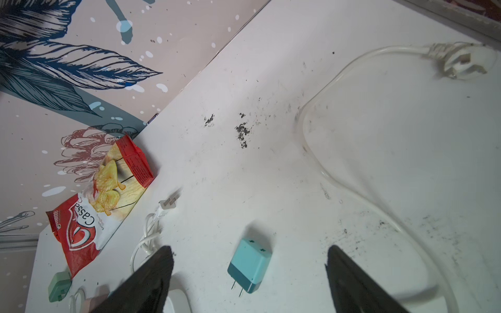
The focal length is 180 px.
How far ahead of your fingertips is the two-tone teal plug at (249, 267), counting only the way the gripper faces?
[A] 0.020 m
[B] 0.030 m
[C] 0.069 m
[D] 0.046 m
[C]
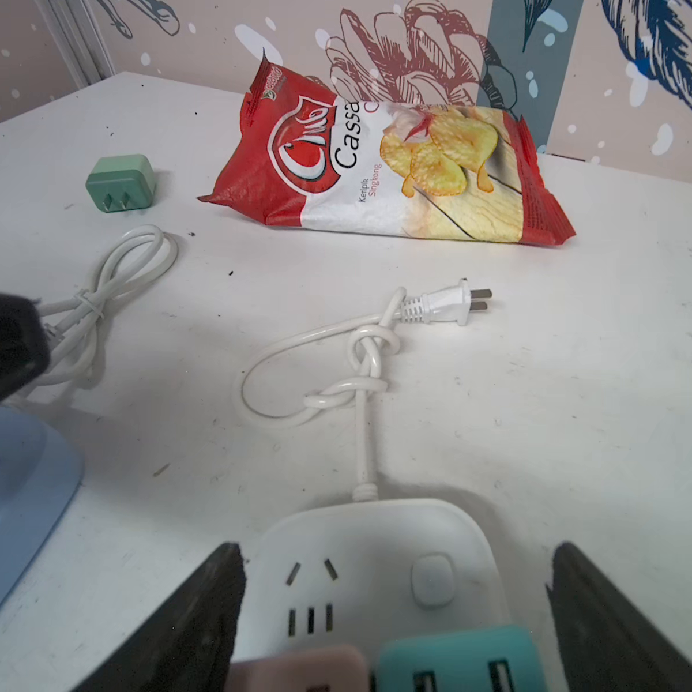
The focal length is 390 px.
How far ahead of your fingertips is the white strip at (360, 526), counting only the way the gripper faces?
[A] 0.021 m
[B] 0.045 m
[B]
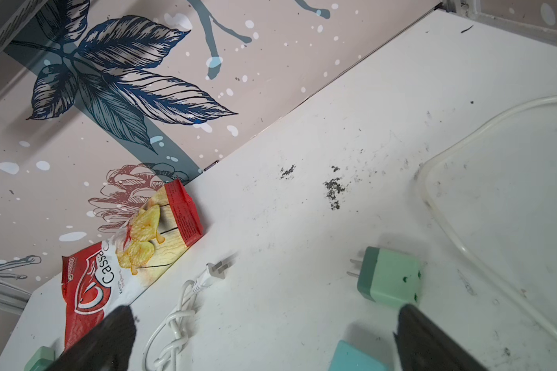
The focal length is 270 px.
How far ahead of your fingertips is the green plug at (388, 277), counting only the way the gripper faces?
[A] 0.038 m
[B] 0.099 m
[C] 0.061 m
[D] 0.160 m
[B]
